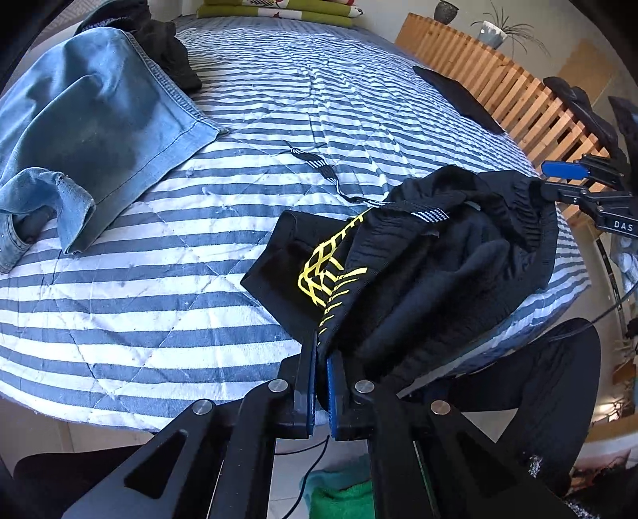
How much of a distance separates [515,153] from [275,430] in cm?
77.9

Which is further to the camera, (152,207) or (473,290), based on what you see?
(152,207)

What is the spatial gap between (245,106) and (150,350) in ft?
0.85

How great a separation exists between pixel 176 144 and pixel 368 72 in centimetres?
43.3

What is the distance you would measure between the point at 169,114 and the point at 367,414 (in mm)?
277

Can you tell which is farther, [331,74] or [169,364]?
[331,74]

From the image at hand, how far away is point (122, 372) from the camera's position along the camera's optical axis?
0.316ft

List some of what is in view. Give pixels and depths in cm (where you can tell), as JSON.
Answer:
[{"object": "dark garment", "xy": [168, 44]}, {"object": "striped bed", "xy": [199, 280], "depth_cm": 13.6}]

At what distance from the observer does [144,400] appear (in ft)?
0.30

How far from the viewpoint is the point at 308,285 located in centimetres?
13.5

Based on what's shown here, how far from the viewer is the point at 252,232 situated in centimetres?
15.9

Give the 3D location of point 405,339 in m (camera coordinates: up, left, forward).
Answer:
(-0.034, -0.042, 0.113)

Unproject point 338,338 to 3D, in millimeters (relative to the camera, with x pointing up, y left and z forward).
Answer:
(-29, -8, 103)

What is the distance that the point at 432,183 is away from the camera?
0.16m

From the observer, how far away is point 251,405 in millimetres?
65

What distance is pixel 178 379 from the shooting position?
0.11 metres

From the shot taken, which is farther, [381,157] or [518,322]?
[381,157]

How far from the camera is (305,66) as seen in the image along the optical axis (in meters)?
0.32
